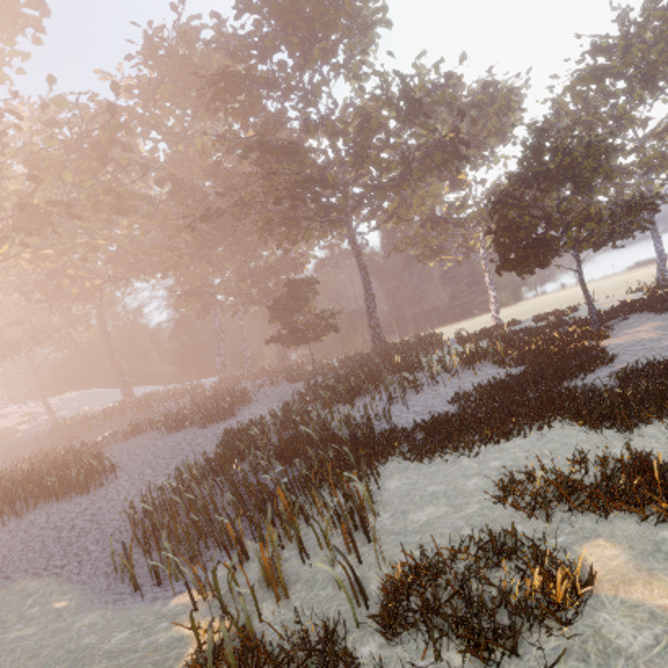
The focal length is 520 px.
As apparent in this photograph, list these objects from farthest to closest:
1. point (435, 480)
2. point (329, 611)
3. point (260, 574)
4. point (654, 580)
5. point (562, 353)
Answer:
point (562, 353) > point (435, 480) > point (260, 574) > point (329, 611) > point (654, 580)

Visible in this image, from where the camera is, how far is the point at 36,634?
1054cm

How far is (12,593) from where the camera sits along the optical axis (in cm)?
1341

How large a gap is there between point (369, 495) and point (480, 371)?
12166mm

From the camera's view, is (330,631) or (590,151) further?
(590,151)

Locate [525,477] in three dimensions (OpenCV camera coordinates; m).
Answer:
(3.49, 2.63, 9.44)

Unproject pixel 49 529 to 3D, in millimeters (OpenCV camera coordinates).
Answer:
(-9870, 6836, 18041)

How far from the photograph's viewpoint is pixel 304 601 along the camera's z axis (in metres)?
7.93

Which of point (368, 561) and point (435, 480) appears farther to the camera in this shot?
point (435, 480)

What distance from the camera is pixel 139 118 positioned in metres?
49.5

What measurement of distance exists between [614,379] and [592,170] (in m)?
9.93

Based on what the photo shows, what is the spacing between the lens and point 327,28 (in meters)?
31.5

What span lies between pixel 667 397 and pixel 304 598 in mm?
8557

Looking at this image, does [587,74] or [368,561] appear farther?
[587,74]

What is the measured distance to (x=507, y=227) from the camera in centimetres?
2263

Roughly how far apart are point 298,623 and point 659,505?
5479 mm

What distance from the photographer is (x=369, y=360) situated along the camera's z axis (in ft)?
118

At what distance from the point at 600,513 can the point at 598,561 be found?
1172 mm

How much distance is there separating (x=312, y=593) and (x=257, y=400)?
96.3 feet

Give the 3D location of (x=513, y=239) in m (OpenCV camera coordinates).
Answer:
(8.24, -4.31, 24.02)

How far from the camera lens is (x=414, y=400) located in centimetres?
2029

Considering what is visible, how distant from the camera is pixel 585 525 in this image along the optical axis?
301 inches

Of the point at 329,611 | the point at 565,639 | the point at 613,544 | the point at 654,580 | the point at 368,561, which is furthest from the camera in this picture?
the point at 368,561
